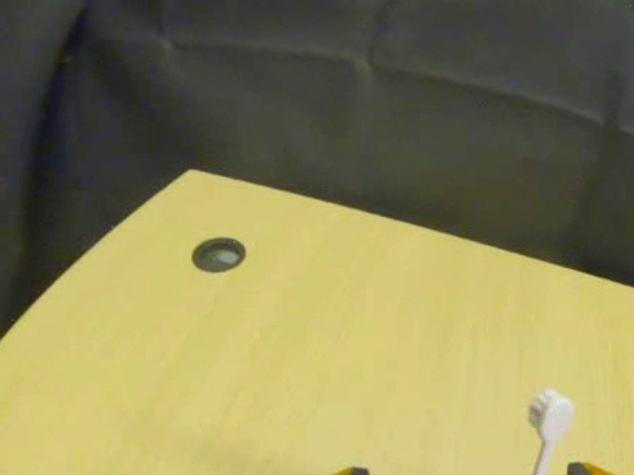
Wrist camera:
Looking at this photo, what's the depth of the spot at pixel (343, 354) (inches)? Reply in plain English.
The range from the camera to the spot at pixel (343, 354) is 14.8 inches.

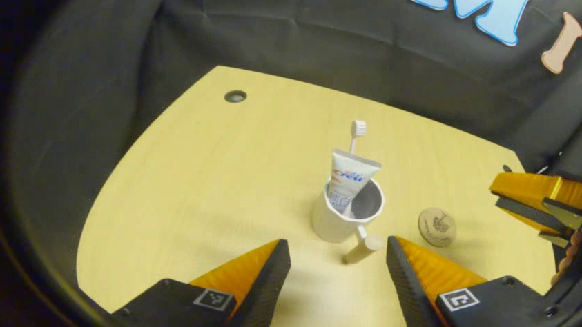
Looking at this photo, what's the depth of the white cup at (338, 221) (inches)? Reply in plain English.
The range from the camera to the white cup at (338, 221) is 10.3 inches.

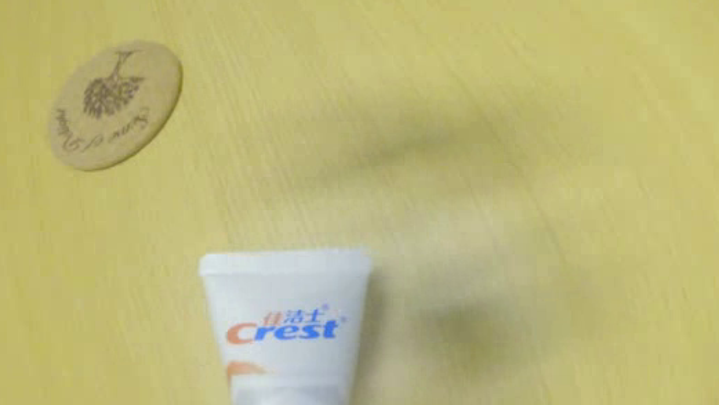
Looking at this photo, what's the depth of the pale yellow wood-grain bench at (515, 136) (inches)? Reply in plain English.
The range from the camera to the pale yellow wood-grain bench at (515, 136) is 7.8 inches.

